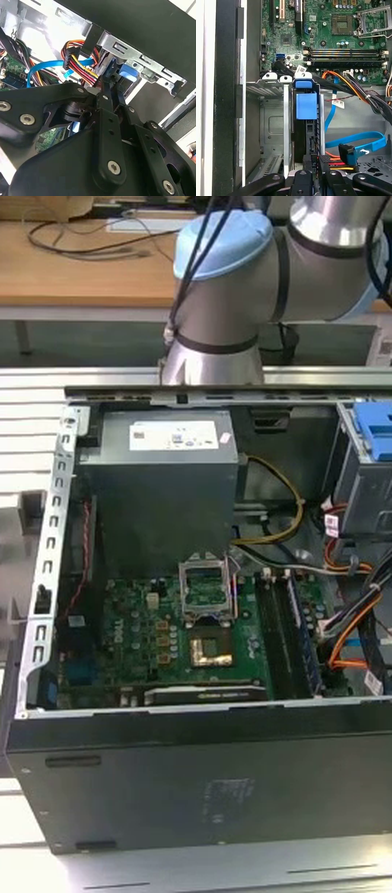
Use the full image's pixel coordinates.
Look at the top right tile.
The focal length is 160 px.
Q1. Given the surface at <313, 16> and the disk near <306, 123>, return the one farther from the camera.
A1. surface at <313, 16>

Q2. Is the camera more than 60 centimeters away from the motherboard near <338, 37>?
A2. Nope

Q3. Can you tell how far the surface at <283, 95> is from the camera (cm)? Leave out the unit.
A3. 31.6

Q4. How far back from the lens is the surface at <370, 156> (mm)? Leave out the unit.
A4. 305

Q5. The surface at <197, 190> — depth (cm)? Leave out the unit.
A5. 31.6

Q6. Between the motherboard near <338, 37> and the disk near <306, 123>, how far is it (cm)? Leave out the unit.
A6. 21.9

